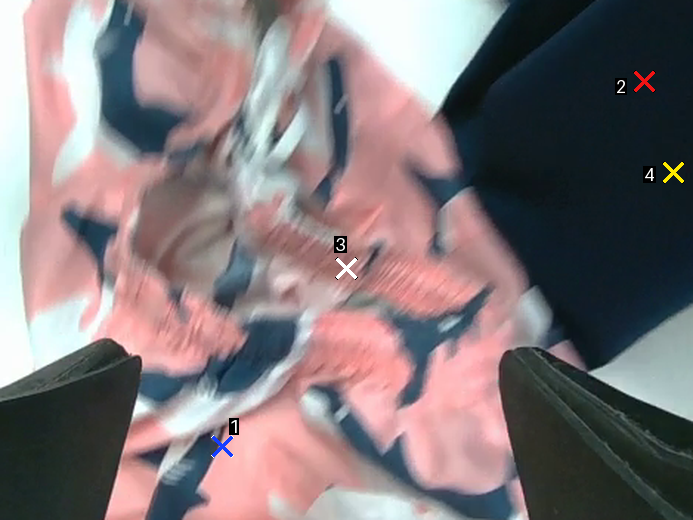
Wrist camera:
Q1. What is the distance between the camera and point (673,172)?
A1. Around 0.164m.

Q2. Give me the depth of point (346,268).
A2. Around 0.262m.

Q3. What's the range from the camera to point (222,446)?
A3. Around 0.253m.

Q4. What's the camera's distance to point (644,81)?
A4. Around 0.159m.

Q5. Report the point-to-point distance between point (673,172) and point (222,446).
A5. Around 0.187m.

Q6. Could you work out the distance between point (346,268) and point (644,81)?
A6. Around 0.135m.

